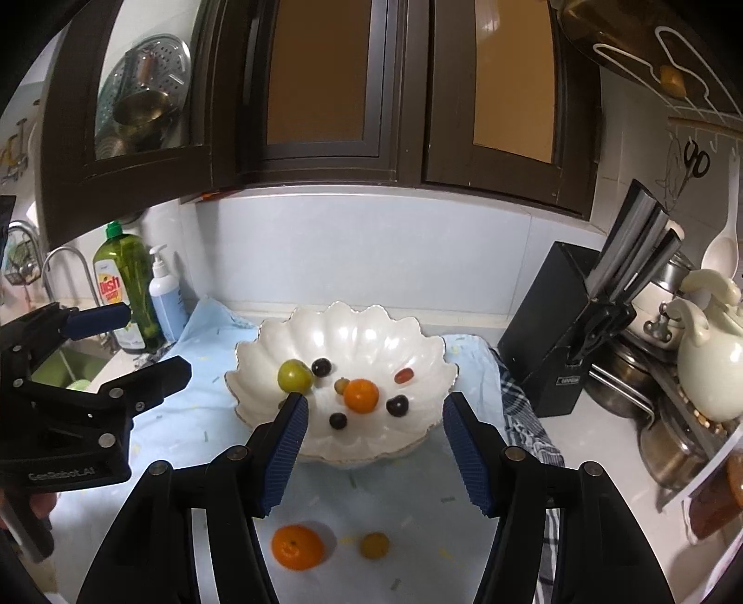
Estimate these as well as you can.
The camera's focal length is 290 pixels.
From this photo, how wide is the mandarin?
Answer:
In reality, the mandarin is 0.044 metres wide.
Would you say the white scalloped bowl or the small yellow-green fruit at column 374, row 545 is farther from the camera?
Answer:
Given the white scalloped bowl and the small yellow-green fruit at column 374, row 545, the farther one from the lens is the white scalloped bowl.
Find the distance between the white scalloped bowl at column 353, row 318 and the green fruit at column 294, row 377.
Answer:
The direct distance between the white scalloped bowl and the green fruit at column 294, row 377 works out to 0.149 metres.
